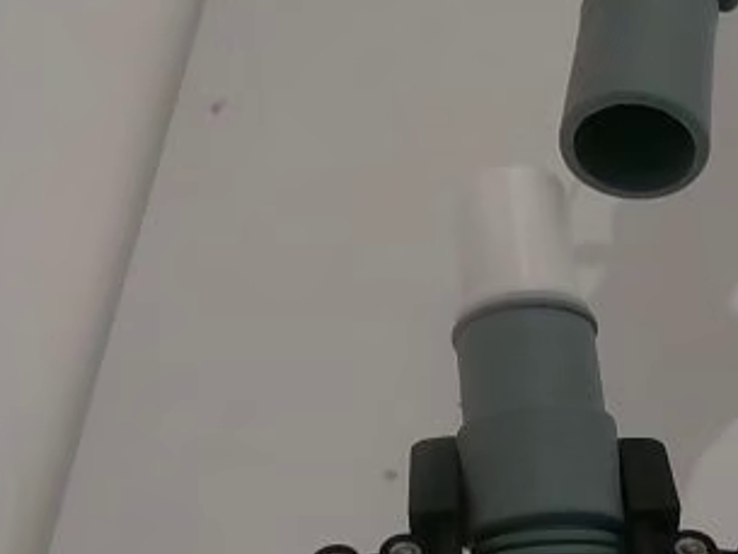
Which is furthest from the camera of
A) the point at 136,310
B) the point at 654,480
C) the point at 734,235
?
the point at 136,310

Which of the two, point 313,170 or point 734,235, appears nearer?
point 734,235

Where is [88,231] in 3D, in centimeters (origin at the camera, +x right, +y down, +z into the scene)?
(-14.8, -2.3, 53.8)

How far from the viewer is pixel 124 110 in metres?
0.59

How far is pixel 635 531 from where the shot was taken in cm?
14.0

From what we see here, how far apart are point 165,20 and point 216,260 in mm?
221

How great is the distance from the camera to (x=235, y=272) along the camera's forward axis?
1.546 ft

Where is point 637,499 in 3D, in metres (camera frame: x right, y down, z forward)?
(0.041, 0.034, 0.142)

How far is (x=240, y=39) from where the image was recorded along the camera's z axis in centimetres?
61.7

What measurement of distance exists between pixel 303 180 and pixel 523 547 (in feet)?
1.23

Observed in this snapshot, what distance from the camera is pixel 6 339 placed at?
0.47 meters

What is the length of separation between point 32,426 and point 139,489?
9.9cm

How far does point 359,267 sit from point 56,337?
0.544 feet

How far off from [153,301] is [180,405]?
0.243ft

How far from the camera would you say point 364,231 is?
456 mm

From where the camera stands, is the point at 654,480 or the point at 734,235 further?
the point at 734,235

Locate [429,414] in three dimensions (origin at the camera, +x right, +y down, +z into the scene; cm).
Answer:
(2.4, 5.4, 37.0)

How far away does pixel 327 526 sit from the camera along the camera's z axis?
1.163 ft

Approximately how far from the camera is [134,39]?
60.5 centimetres

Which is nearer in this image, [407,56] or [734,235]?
[734,235]

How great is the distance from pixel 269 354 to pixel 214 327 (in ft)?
0.12

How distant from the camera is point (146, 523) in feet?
1.27

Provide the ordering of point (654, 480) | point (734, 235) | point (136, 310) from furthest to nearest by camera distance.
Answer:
point (136, 310)
point (734, 235)
point (654, 480)
